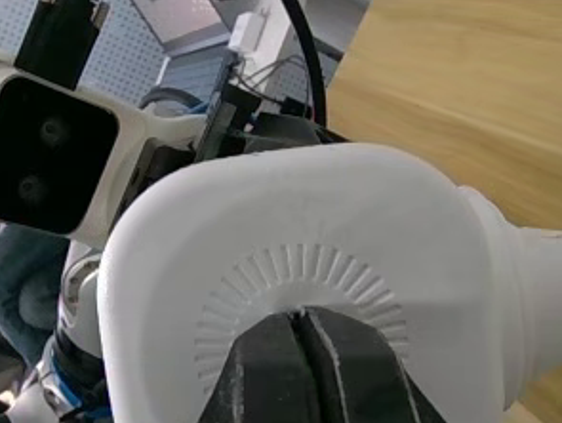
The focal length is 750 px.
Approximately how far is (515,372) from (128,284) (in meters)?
0.076

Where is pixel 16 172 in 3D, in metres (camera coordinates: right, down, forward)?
(-0.077, -0.011, 0.213)

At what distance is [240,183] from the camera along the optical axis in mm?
110

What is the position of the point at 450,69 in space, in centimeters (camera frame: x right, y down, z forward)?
(13.2, -11.1, 59.9)

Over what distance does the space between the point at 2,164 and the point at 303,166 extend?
0.128 meters

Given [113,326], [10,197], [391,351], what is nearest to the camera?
[391,351]

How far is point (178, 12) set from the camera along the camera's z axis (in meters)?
1.202

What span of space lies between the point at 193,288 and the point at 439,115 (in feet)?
1.653

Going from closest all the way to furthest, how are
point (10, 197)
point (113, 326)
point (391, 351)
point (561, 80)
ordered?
1. point (391, 351)
2. point (113, 326)
3. point (10, 197)
4. point (561, 80)

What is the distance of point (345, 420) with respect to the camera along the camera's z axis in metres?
0.069

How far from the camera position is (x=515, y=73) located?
535 millimetres

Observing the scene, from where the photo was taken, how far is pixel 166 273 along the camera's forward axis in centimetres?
10.7

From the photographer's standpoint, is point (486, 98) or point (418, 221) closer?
point (418, 221)

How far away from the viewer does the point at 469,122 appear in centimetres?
55.3

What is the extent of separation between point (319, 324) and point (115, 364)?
0.122ft

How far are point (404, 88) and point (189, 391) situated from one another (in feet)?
1.844

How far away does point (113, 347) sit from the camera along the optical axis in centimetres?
10.6

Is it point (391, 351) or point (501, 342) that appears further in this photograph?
point (501, 342)

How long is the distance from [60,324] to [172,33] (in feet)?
3.273

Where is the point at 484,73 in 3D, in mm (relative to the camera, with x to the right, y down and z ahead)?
(149, -101, 563)

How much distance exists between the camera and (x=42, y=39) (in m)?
0.210

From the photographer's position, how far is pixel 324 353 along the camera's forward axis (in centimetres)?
8.0

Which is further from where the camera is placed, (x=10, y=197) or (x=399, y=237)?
(x=10, y=197)
